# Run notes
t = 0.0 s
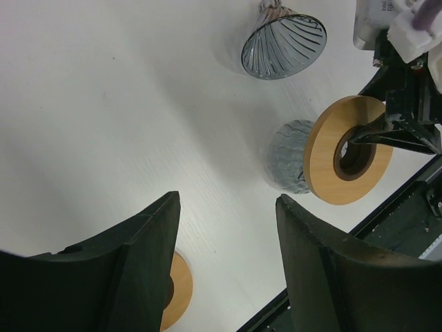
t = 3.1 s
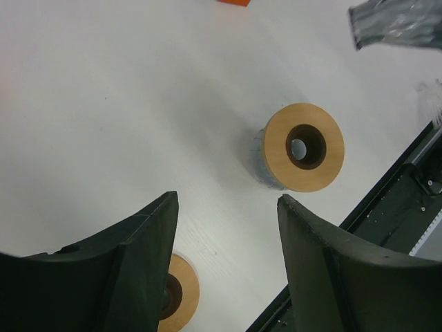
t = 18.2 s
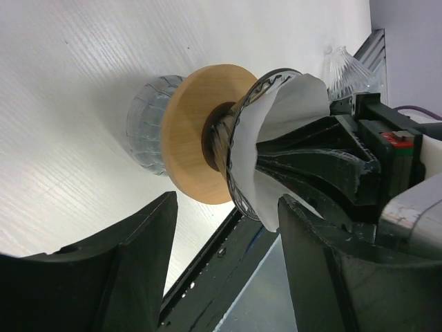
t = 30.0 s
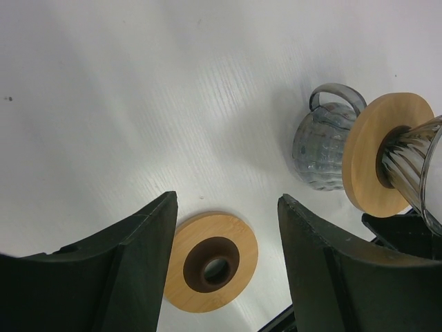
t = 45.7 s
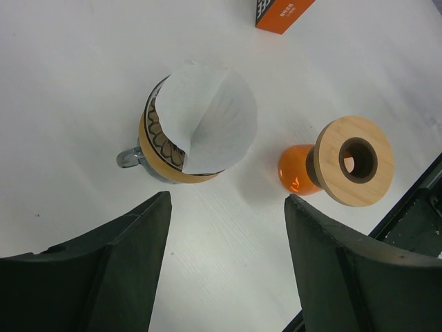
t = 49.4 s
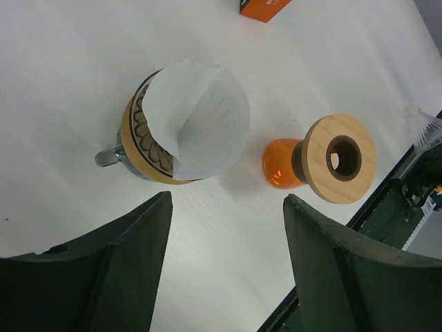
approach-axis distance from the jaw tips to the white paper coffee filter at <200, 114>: 15.1 centimeters
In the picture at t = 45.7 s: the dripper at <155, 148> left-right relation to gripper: left
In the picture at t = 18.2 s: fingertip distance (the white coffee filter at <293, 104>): 9.4 centimeters
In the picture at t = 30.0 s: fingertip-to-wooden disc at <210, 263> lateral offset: 1.7 centimeters left
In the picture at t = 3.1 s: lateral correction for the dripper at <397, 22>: right
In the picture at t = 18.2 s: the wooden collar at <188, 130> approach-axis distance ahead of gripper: 6.6 centimeters
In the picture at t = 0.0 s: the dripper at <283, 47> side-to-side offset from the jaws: 8.3 centimeters right
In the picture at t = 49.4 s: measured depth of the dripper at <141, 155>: 24.0 centimeters
